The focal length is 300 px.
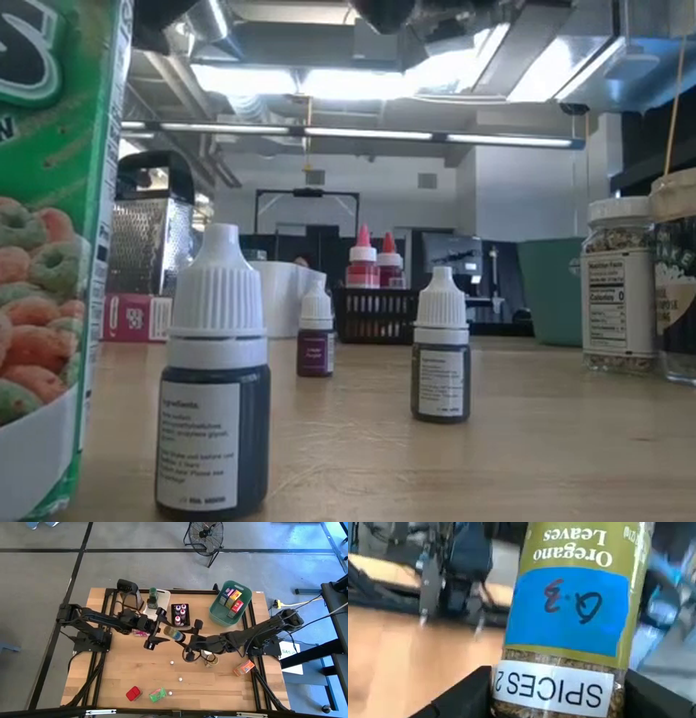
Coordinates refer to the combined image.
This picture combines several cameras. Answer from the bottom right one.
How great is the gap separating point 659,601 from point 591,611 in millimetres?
394

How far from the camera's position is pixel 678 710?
2.76 inches

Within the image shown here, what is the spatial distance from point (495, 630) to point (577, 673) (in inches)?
21.14

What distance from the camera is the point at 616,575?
0.087 meters

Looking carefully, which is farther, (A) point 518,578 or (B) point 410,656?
(B) point 410,656

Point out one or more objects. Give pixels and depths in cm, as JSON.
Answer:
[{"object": "oregano jar", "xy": [575, 594], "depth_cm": 8.5}]

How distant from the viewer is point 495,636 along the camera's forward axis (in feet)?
1.951

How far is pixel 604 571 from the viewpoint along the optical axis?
0.282ft

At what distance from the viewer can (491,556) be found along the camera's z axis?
0.511 meters

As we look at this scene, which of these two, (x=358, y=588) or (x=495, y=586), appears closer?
(x=358, y=588)

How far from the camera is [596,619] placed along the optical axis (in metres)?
0.084

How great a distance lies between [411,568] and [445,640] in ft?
0.824

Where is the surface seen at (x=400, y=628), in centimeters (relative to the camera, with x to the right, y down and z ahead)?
(-21.0, 1.5, 51.7)

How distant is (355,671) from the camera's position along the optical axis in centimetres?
41.4

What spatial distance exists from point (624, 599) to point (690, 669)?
10.271 ft

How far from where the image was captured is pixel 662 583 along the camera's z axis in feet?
1.446

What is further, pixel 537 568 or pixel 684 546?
pixel 684 546

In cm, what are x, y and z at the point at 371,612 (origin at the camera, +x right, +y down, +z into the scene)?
(-26.5, -1.4, 52.6)
